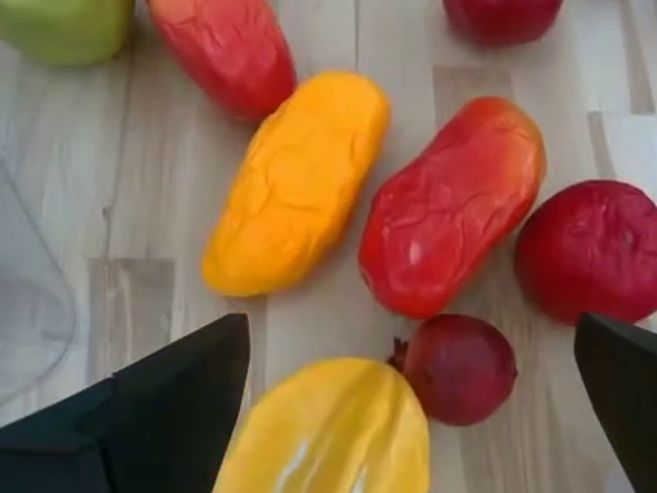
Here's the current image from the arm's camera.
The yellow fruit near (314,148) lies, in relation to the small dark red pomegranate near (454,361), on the left side of it in the image.
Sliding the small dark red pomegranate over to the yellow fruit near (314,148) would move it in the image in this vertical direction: up.
